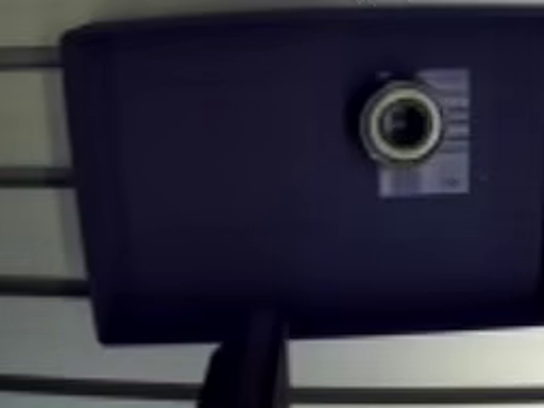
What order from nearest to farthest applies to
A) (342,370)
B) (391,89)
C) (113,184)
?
(391,89), (113,184), (342,370)

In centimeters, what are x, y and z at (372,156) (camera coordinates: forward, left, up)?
(32.6, -3.9, 1.9)

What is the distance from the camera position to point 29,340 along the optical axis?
0.363 meters

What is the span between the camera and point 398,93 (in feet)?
1.007

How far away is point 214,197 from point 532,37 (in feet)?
0.463

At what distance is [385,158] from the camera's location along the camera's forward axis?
31.4 centimetres

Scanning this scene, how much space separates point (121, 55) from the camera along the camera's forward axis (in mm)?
319

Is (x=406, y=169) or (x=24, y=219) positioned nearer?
(x=406, y=169)

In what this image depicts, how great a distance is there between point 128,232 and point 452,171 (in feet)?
0.439

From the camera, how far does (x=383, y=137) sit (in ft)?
1.025

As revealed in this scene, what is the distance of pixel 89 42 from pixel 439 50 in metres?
0.133

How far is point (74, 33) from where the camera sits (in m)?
0.291

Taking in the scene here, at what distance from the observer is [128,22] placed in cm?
30.1

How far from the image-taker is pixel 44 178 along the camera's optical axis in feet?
1.134

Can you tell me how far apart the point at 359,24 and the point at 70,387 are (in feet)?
0.688

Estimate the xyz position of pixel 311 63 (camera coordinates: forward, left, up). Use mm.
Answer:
(317, -15, 54)

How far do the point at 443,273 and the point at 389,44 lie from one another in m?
0.098

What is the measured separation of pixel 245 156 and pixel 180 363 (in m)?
0.101

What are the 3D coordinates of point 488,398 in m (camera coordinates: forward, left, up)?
(0.367, -0.100, -0.090)

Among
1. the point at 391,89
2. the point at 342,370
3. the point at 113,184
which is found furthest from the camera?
the point at 342,370

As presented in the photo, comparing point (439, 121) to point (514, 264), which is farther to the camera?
point (514, 264)

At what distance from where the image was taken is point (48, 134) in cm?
33.4

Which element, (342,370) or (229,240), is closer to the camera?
(229,240)
